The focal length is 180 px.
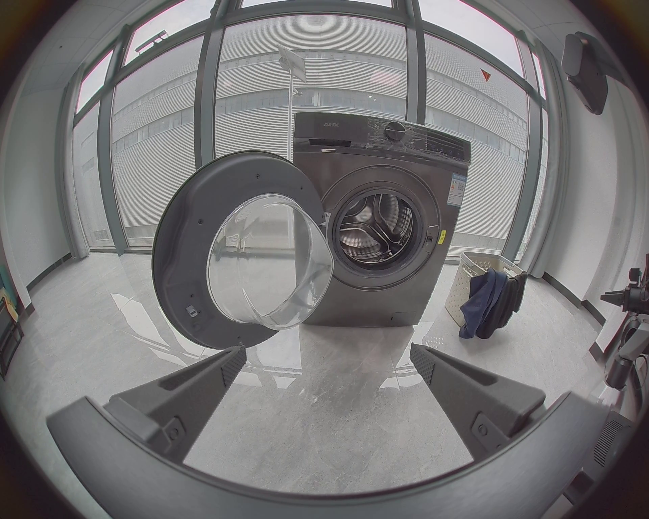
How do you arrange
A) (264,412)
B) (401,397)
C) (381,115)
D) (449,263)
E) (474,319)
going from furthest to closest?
(449,263) → (381,115) → (474,319) → (401,397) → (264,412)

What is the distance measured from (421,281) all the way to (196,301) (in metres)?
0.738

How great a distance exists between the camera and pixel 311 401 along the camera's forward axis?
490mm

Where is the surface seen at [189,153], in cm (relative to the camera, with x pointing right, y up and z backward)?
(-105.0, 82.5, -104.0)

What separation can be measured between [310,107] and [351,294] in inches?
47.66

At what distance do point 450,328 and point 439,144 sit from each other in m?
0.860

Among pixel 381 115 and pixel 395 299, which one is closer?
pixel 395 299

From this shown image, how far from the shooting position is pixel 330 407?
47.3cm

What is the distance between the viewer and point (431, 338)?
72.8 centimetres

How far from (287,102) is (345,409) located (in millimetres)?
1664

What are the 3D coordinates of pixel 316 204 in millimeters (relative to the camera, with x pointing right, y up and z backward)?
(-20, 147, -462)

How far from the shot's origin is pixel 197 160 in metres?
0.973

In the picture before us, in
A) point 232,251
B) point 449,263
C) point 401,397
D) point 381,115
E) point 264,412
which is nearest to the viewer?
point 232,251

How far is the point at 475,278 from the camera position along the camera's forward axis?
2.112 ft

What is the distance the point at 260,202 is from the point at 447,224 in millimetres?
612

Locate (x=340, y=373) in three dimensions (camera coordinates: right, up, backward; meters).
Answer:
(0.061, -0.431, -0.591)

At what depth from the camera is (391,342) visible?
719 mm

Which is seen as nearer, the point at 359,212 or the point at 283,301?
the point at 283,301

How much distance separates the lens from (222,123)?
983mm

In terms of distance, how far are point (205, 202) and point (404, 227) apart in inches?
22.99

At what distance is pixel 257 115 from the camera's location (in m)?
0.969

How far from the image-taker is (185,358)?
56.0cm
